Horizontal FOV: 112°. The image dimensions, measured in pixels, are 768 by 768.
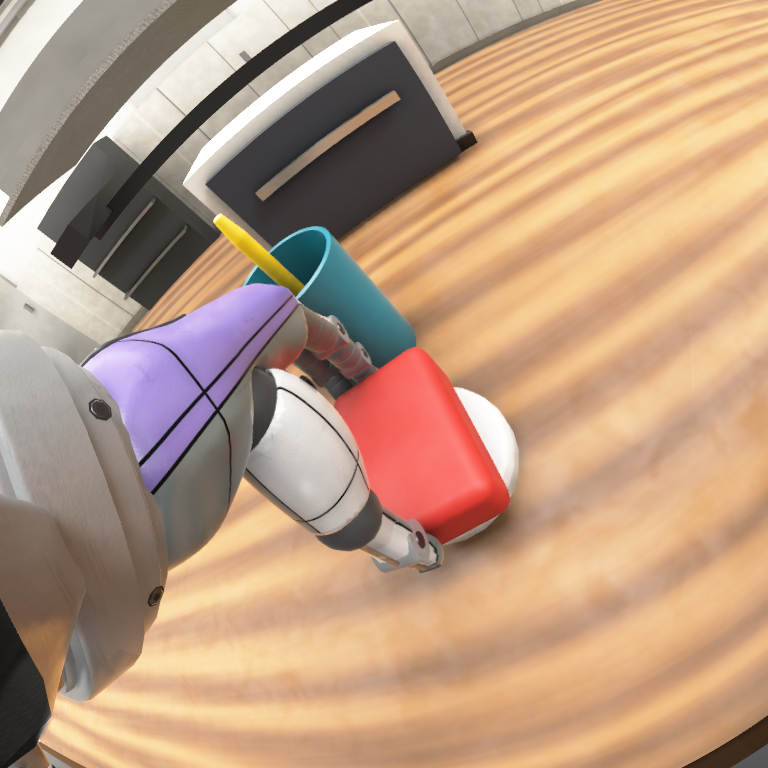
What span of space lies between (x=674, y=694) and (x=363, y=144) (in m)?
0.455

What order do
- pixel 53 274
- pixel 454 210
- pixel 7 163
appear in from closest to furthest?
pixel 454 210, pixel 7 163, pixel 53 274

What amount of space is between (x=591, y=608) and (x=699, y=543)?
0.192ft

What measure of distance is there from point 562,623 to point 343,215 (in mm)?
388

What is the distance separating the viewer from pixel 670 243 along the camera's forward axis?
19.6 centimetres

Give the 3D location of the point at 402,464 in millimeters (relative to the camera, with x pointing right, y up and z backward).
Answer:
(8, -35, -166)

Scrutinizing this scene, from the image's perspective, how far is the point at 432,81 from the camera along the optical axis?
305 mm

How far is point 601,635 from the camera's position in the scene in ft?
0.434

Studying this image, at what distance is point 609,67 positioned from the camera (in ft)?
1.036

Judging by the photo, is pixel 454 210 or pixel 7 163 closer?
pixel 454 210

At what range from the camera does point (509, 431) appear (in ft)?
0.642

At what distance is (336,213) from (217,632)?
400 mm

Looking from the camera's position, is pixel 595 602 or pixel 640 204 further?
pixel 640 204

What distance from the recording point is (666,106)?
0.243m

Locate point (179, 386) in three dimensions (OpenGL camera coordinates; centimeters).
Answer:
(-3.7, 0.0, -6.4)

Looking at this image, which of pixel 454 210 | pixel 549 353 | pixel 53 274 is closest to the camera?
pixel 549 353

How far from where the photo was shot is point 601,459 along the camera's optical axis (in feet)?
0.565

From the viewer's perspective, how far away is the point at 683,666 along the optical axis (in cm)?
10.3

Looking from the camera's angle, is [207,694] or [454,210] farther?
[454,210]

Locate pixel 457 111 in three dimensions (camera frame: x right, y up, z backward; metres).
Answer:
(0.097, 0.361, -0.426)

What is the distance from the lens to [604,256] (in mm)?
221

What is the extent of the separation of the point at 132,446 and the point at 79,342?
531.8cm

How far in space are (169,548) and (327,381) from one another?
0.157 metres
